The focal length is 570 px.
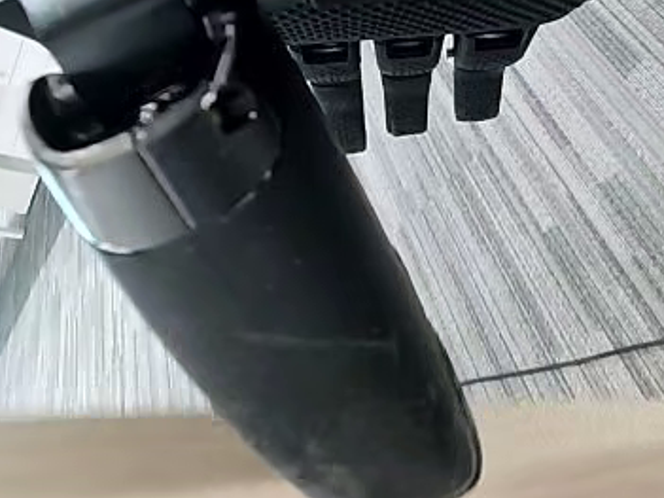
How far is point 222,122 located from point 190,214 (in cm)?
1.1

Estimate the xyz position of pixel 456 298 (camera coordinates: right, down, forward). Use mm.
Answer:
(211, 81, 978)

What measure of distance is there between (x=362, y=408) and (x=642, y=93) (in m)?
0.85

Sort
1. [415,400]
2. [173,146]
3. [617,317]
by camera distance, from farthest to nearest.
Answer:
1. [617,317]
2. [415,400]
3. [173,146]

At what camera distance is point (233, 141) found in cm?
6.0

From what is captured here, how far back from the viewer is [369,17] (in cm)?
7.2

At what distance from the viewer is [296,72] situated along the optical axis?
65 mm

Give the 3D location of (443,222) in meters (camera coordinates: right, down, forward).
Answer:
(0.200, -0.049, 1.022)

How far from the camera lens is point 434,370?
0.09 metres

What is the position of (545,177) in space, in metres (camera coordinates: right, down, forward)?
(0.331, -0.113, 0.877)

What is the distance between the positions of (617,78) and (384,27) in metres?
0.86

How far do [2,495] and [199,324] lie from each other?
0.08 metres

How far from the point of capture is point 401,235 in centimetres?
110.1

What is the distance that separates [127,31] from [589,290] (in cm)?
84.3

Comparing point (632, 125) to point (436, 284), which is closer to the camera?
point (632, 125)

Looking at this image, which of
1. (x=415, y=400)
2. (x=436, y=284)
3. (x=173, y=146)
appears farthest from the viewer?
(x=436, y=284)

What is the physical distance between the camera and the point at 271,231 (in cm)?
6.7

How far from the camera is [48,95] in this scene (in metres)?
0.06

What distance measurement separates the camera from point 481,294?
3.087 feet

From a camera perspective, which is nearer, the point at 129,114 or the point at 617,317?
the point at 129,114

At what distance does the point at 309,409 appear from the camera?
0.272 feet

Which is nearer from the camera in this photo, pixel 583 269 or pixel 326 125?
pixel 326 125

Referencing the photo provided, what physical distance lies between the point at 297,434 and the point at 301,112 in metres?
0.05
